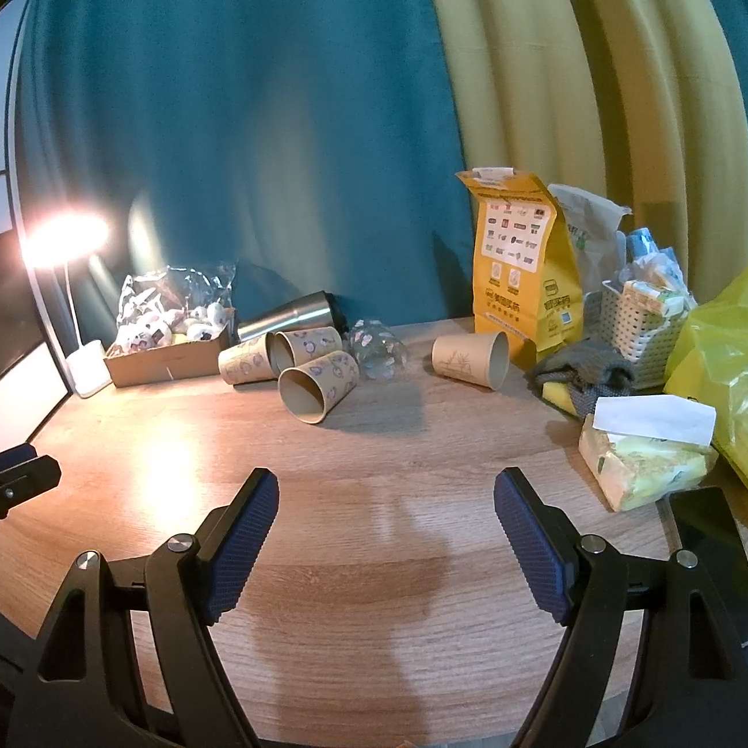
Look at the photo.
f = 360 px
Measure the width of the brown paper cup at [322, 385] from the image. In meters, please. The brown paper cup at [322, 385] has a width of 0.06 m.
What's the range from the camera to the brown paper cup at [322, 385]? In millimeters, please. The distance from the camera to the brown paper cup at [322, 385] is 403 mm.
